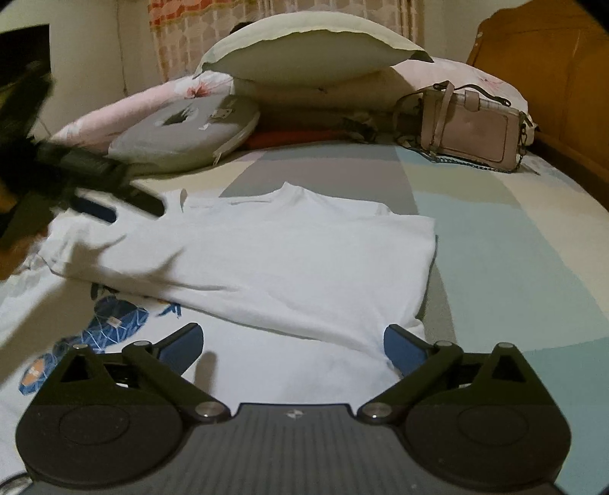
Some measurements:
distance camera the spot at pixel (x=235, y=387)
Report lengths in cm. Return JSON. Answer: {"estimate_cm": 13.6}
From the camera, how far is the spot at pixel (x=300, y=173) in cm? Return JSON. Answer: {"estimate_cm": 39.5}
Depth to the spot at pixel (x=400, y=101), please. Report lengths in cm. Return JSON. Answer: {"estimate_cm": 53.2}
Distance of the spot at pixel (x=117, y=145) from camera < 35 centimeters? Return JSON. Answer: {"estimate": false}
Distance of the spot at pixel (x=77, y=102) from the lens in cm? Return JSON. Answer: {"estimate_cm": 141.9}
